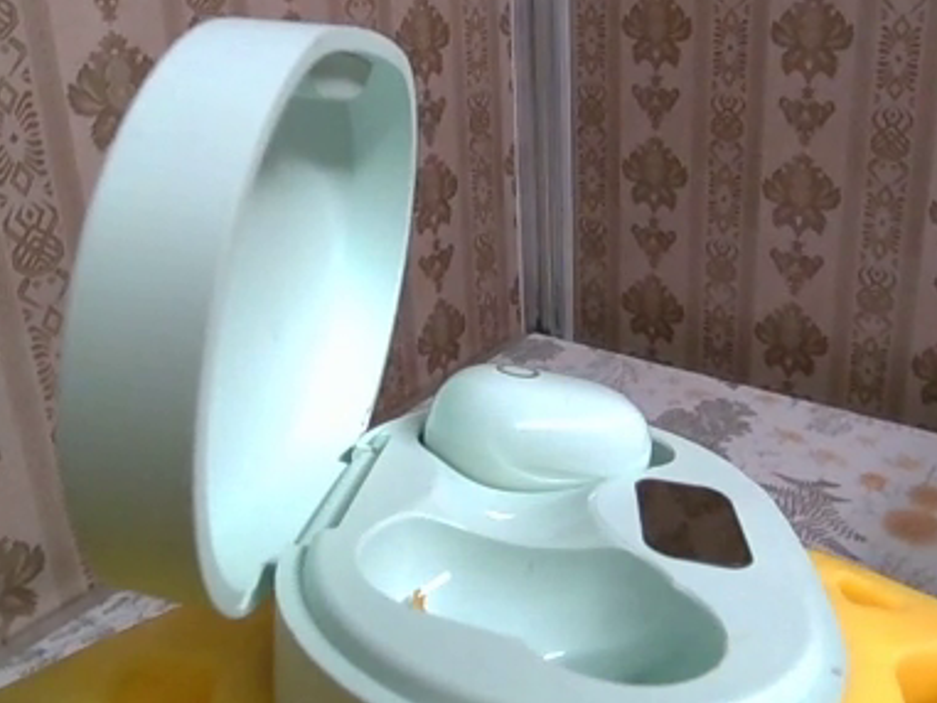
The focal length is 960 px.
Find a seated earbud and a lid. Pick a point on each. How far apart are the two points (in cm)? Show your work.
Seated earbud: at (507, 426), depth ≈ 8.2 cm
Lid: at (249, 428), depth ≈ 7.9 cm
Offset across the image ≈ 2.1 cm
Depth offset = 8.2 − 7.9 = 0.3 cm
Distance = √(offset across the image² + depth offset²) = √(2.1² + 0.3²) = 2.1 cm
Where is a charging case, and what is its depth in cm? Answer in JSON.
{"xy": [512, 667], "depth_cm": 5.5}
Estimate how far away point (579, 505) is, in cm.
7.8
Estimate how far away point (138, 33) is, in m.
0.590
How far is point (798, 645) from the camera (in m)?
0.061
